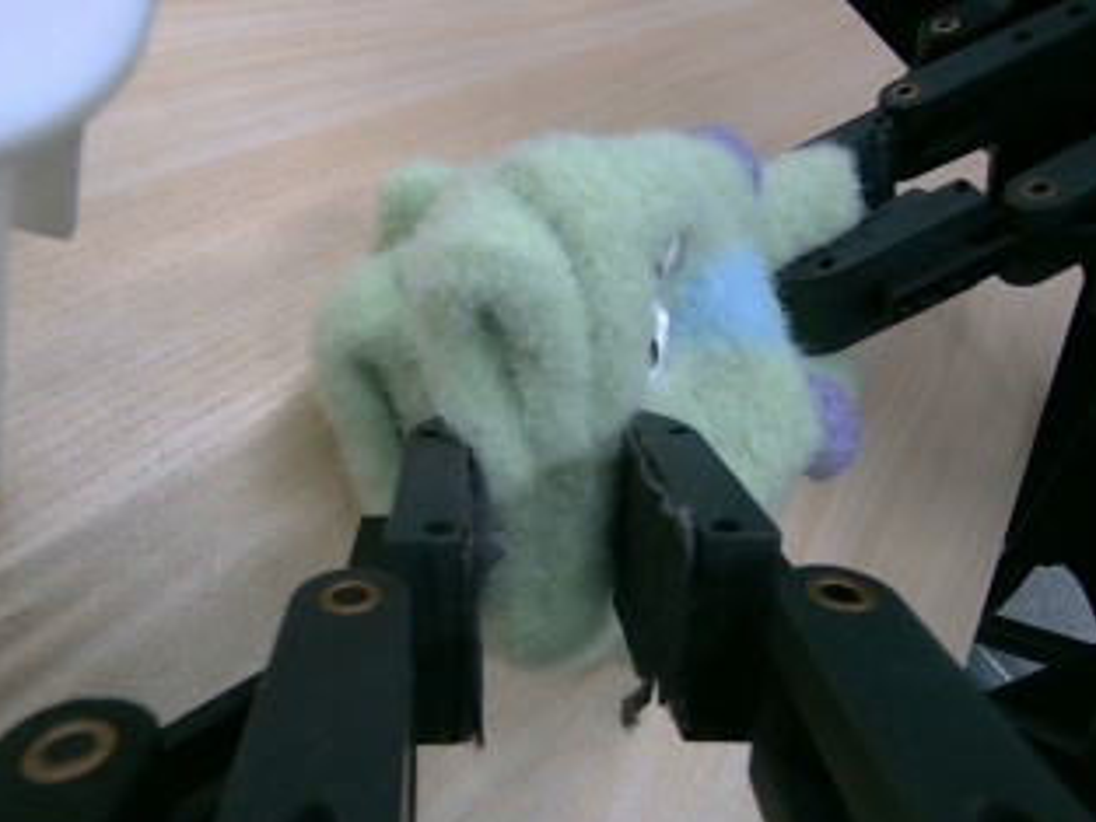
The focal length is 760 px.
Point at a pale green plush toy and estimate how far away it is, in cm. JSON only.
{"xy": [555, 306], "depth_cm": 8.7}
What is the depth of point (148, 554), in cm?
10.7
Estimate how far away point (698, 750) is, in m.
0.135
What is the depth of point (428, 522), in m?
0.073
